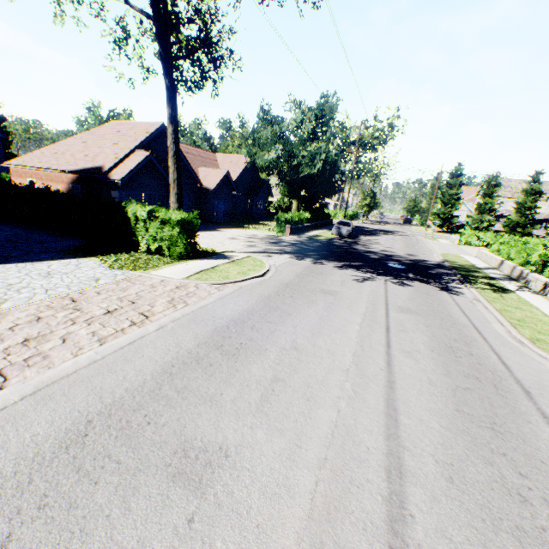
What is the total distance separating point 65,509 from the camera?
284cm

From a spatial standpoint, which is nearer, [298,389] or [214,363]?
[298,389]

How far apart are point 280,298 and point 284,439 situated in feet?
18.4

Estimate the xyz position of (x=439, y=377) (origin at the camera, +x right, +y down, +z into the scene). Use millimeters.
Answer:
(3532, 2211, 5871)

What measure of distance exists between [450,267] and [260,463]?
1907 cm

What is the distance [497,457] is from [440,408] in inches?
38.5

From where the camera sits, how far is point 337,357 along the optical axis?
20.4 ft

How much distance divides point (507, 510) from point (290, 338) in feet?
14.6

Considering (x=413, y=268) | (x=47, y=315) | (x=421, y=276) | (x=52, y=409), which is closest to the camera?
(x=52, y=409)

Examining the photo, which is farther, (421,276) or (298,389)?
(421,276)

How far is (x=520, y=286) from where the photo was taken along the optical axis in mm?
14836

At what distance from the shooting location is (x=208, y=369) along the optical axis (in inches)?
209

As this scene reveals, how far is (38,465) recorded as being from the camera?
3.23m

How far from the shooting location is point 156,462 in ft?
11.2

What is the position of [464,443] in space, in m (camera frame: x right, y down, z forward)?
(2.93, 2.61, 4.23)

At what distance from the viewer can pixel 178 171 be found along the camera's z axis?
504 inches

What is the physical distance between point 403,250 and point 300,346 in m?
20.7

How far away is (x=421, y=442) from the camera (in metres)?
4.18

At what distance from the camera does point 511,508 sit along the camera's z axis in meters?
3.36

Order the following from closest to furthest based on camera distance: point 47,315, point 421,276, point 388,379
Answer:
1. point 388,379
2. point 47,315
3. point 421,276

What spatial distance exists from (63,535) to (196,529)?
1.25 metres

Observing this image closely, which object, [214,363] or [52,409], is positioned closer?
[52,409]

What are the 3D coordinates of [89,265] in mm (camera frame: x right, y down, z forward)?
(-7155, -349, 10625)
